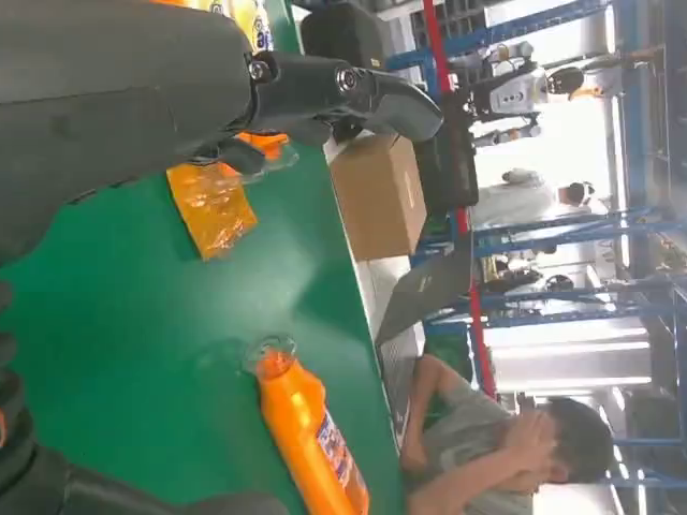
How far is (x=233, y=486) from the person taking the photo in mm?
460

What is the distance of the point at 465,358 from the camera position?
2.31m

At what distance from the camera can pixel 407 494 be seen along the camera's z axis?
0.96 m

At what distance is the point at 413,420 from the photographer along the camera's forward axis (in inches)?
42.56

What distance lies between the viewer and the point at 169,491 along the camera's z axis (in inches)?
15.08

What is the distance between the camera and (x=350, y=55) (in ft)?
2.65

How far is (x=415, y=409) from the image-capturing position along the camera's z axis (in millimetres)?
1102

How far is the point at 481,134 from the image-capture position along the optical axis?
265.7 cm
